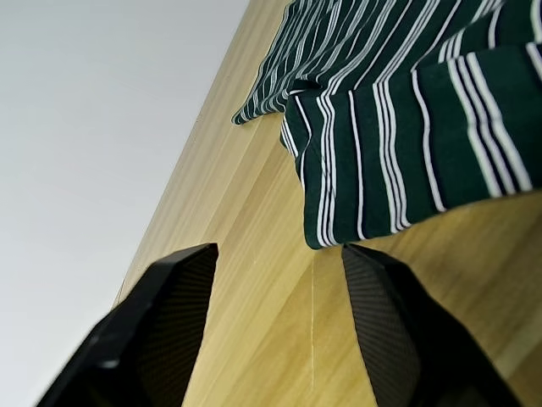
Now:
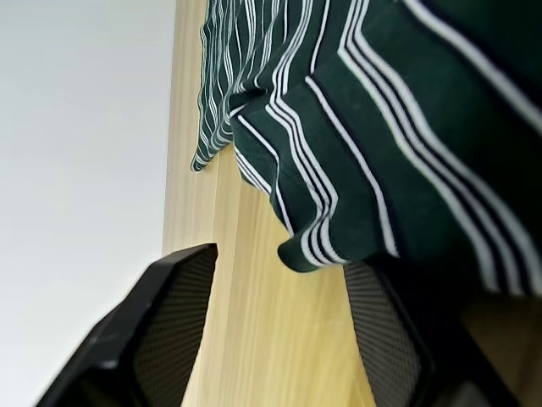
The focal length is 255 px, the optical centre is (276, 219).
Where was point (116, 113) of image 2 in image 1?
[187, 45]
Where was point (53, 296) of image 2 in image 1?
[71, 182]
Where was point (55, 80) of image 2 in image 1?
out of view
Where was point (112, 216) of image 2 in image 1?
[147, 135]
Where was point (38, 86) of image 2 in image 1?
out of view
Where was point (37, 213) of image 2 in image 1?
[86, 104]
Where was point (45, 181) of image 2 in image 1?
[104, 79]
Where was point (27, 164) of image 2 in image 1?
[94, 58]
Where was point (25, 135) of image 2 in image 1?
[103, 31]
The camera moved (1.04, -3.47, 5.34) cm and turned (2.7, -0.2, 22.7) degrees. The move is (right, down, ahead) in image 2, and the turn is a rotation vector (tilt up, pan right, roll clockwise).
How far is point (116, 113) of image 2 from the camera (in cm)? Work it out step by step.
Match in image 1: (187, 45)
Lens distortion: small
Without the rotation = (187, 45) rotated by (-2.7, 0.2, -22.7) degrees = (134, 108)
Shift in x = 134 - 116 = 18 px
Pixels from centre = 134 - 276 = -142 px
Depth = (focal length * move right - pixels from centre * move ahead) / shift = (255 * 1.04 - (-142) * 5.34) / 18 = (265.2 - (-758.28)) / 18 = 1023.48 / 18 = 56.9 cm
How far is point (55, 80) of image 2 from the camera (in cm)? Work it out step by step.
Match in image 1: out of view, so can't triangulate
Depth by eye: about 50.4 cm
